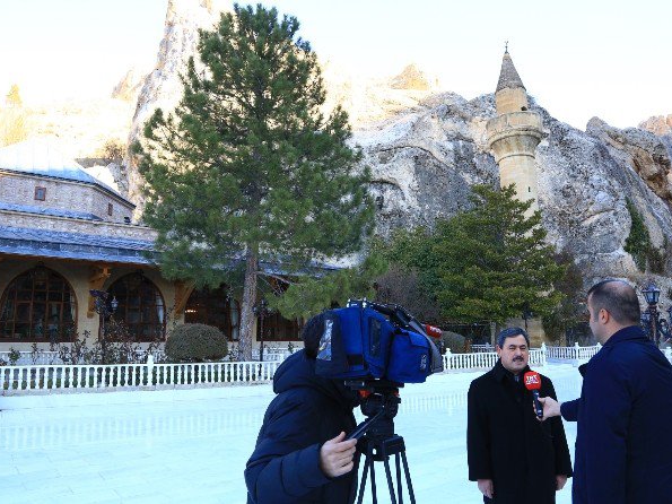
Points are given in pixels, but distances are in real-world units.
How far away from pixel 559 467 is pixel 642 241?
35.6 meters

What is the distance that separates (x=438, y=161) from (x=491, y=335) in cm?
1626

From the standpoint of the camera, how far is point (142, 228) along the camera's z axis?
19.3 m

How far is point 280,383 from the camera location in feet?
5.27

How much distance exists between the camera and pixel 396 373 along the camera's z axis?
5.15 feet

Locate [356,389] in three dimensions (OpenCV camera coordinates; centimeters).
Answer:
(6, 42, 154)

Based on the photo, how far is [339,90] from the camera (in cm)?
4738

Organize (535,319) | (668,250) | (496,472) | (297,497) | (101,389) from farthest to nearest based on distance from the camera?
1. (668,250)
2. (535,319)
3. (101,389)
4. (496,472)
5. (297,497)

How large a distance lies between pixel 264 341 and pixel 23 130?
45.1 m

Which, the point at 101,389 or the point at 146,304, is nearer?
the point at 101,389

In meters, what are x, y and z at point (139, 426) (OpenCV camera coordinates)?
(-3.26, 2.89, 8.37)

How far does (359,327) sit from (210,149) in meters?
12.7

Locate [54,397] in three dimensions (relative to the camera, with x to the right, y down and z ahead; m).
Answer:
(-5.60, 2.89, 10.05)

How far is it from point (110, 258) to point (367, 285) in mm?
8045

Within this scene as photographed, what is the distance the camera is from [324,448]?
1.33 metres

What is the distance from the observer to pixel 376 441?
5.30 ft

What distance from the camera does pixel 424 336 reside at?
1.66 meters

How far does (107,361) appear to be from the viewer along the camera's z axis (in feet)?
42.3

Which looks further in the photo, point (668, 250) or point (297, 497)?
point (668, 250)

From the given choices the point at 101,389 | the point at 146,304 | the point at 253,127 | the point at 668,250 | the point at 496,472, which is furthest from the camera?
the point at 668,250

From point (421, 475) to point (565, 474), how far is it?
253 centimetres

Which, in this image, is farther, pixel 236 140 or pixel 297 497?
pixel 236 140

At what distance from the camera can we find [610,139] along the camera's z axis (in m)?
43.0
